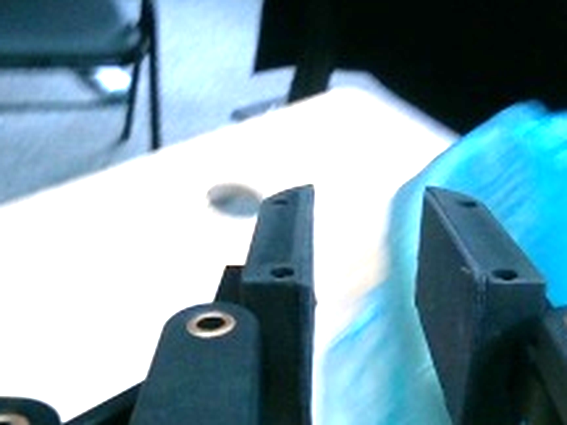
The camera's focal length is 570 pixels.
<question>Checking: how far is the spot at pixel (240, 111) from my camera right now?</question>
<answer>Approximately 1721 mm</answer>
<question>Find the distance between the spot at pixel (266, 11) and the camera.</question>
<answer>Approximately 1452 mm</answer>
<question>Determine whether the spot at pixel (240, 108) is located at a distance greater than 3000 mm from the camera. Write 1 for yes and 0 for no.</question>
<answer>0</answer>
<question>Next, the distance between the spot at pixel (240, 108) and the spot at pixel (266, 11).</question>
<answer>Approximately 352 mm</answer>
